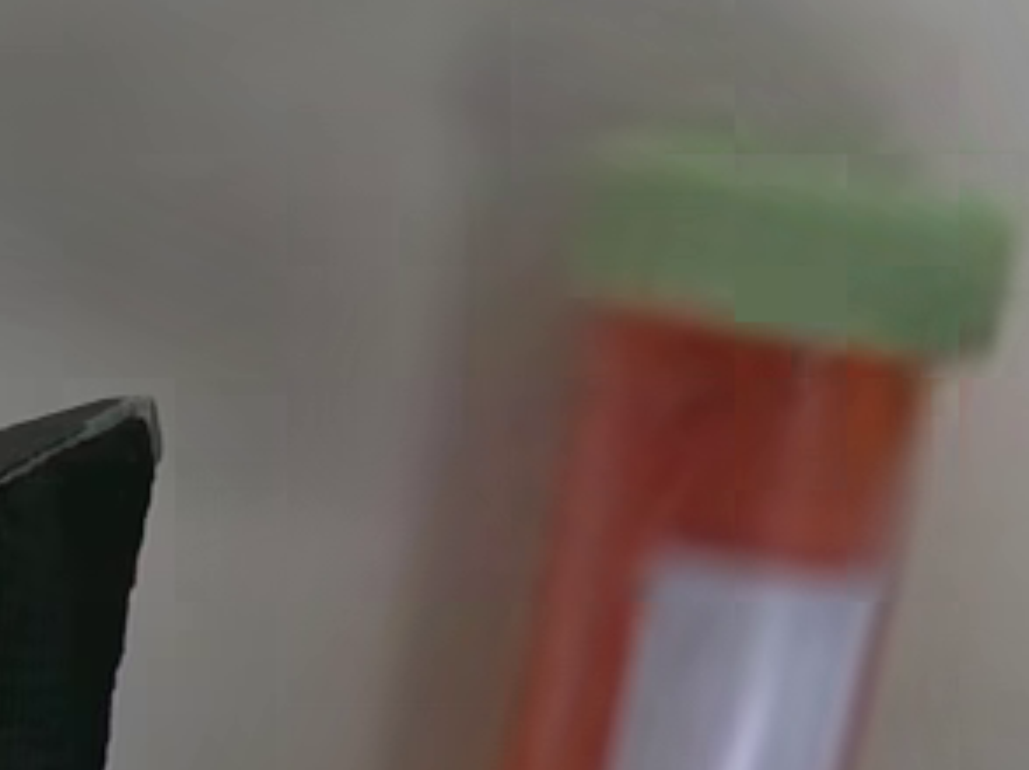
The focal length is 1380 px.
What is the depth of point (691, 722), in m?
0.11
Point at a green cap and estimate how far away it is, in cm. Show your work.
Position in the image: (817, 250)
Opposite edges: (590, 210), (1004, 279)
Span in pixels = sqrt((1004 - 590)^2 + (279 - 210)^2) = 420 px
True span: about 3.4 cm
Distance from the camera = focal length * true span / span in pixels = 1380 * 3.4 / 420 = 11.2 cm
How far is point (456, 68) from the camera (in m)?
0.12
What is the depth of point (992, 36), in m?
0.12
